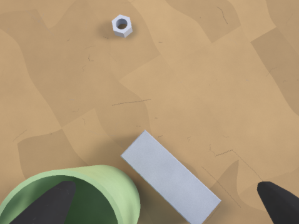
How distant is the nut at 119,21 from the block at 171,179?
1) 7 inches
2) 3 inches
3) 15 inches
1
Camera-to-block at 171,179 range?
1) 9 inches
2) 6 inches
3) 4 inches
1
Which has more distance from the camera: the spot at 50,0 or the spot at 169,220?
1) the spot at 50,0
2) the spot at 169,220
1
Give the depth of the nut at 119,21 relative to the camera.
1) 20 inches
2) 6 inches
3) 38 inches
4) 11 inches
4
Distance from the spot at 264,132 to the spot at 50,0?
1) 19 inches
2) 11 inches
2
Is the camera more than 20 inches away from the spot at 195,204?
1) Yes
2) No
2
